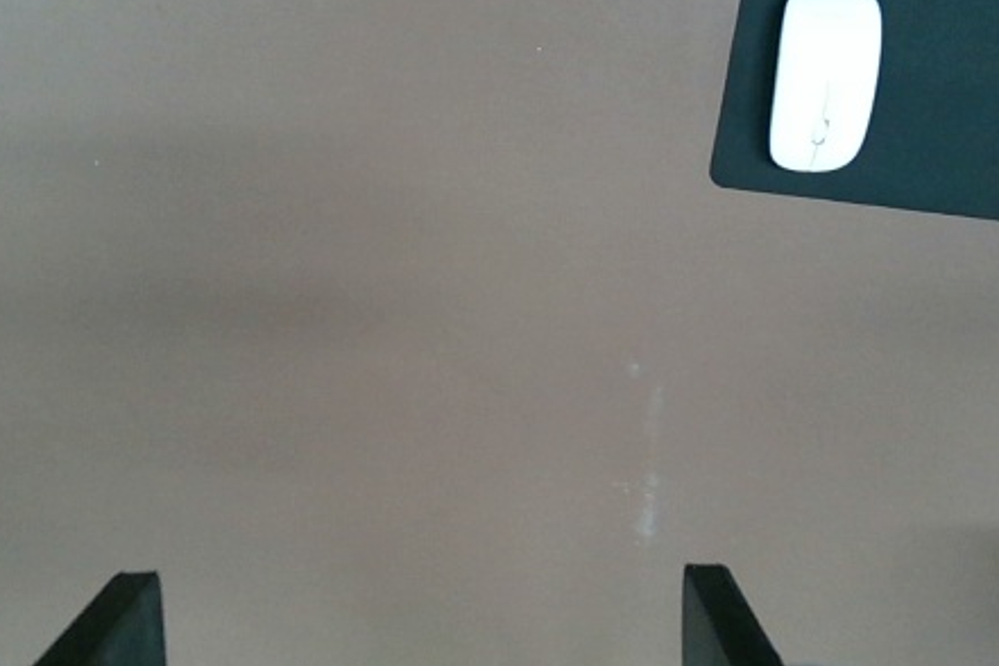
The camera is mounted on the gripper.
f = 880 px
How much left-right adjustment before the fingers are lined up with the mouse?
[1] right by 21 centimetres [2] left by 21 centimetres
1
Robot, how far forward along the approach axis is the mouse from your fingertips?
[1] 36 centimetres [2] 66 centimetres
1
